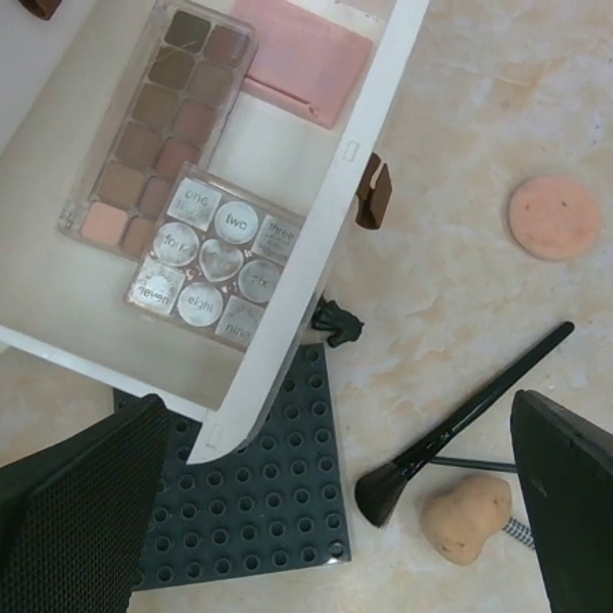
(1) To push the brown palette located at 194,71 off the nearer of the photo's left and right edges, which side of it do I poke, right or left?
Solution: right
(2) In the camera view, does sliding the pink compact located at 310,61 toward the brown palette located at 194,71 mean moving it left or right?
Solution: left
